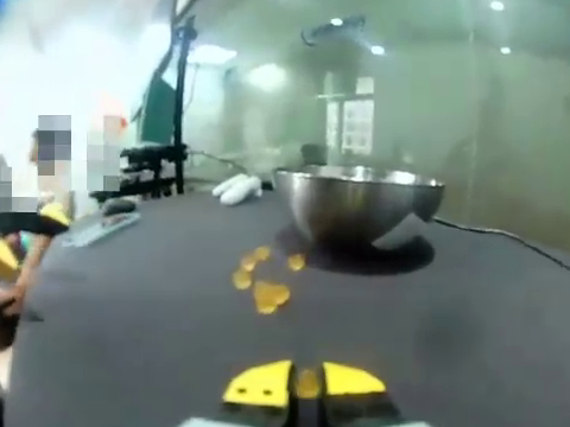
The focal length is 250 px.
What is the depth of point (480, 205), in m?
0.43
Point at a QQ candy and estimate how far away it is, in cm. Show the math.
Position in the image: (271, 295)
Edge pixels: (254, 297), (289, 297)
Span in the image = 289 − 254 = 35 px
True span ≈ 2.7 cm
Distance from the camera = focal length × true span / span in the image = 250 × 2.7 / 35 = 19.3 cm
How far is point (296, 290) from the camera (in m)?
0.20
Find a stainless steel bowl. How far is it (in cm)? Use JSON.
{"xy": [359, 202], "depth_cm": 19.3}
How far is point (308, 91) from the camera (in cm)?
66.1
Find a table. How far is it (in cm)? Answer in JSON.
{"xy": [487, 318], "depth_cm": 15.8}
